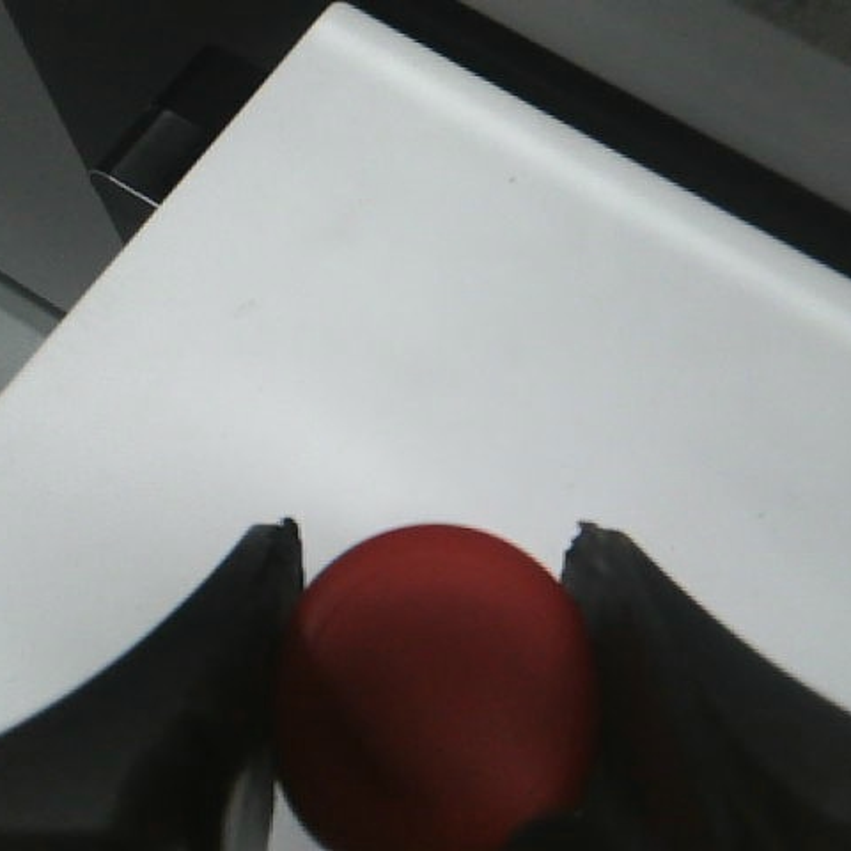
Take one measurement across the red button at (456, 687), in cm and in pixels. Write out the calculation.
Actual size ~ 3.7 cm
Edges: (277, 687), (594, 687)
Size in the image = 594 - 277 = 317 px
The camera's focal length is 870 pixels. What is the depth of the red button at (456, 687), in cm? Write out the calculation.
Distance from the camera = focal length * actual size / size in the image = 870 * 3.7 / 317 = 10.2 cm
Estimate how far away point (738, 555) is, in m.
0.197
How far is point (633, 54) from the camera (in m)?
0.212
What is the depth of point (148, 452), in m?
0.193
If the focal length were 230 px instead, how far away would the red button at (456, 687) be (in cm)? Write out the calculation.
Distance from the camera = focal length * actual size / size in the image = 230 * 3.7 / 317 = 2.7 cm
